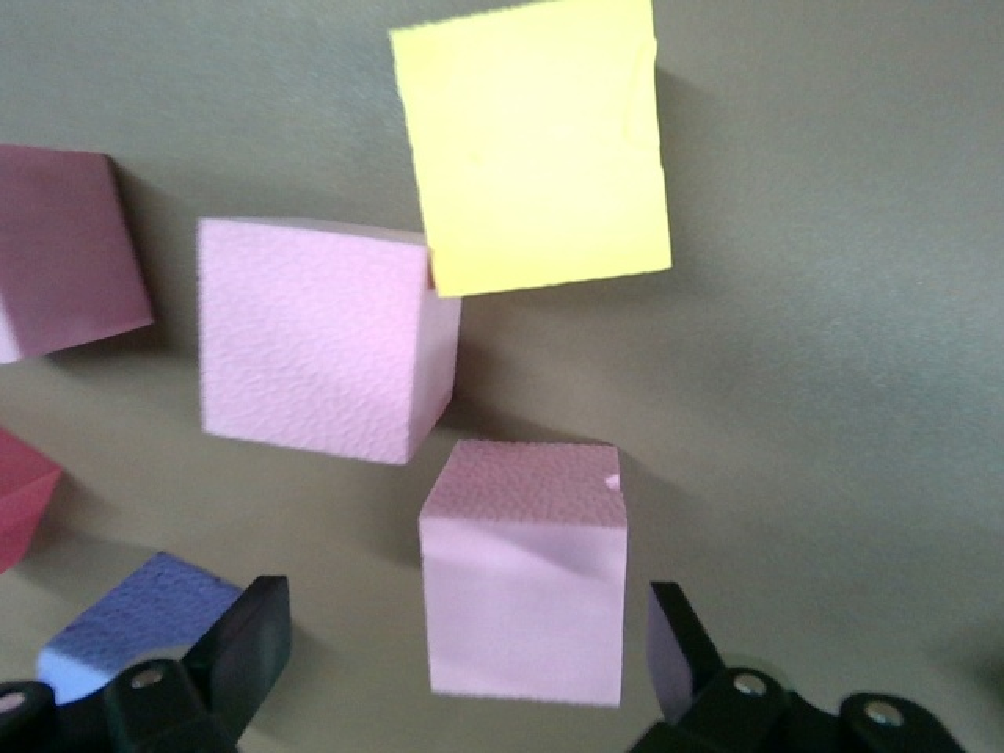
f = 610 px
Suppose the image is mirrored top-to-bottom; is the pink block located at (x=524, y=521) then positioned higher in it than the yellow block located at (x=531, y=113)?
Yes.
If the pink block located at (x=524, y=521) is towed to the right on screen, is it being pulled toward the purple block located at (x=71, y=286)?
No.
Pulling a blind down over this picture from the top, which disappears first: the pink block located at (x=524, y=521) or the yellow block located at (x=531, y=113)?
The yellow block.
Suppose the pink block located at (x=524, y=521) and the salmon-pink foam cube located at (x=29, y=477) switched positions. On which side of the salmon-pink foam cube located at (x=29, y=477) would the pink block located at (x=524, y=521) then be, right or left?
Left.
To correct an aim that landed on the yellow block located at (x=531, y=113) when the salmon-pink foam cube located at (x=29, y=477) was the target, which way in the image should it move, right or left?
Left.
Measuring how far the yellow block located at (x=531, y=113) is from the purple block located at (x=71, y=286), with the tape's end hooked on the yellow block located at (x=531, y=113), which way does the tape run across the photo: right or left?
Left.
